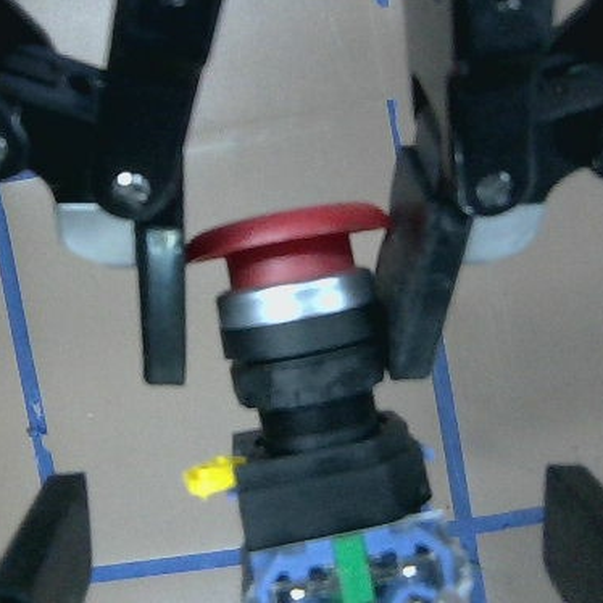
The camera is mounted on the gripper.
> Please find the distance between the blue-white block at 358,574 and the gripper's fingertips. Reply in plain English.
Distance from the claw tips to the blue-white block at 358,574 is estimated at 3.6 cm.
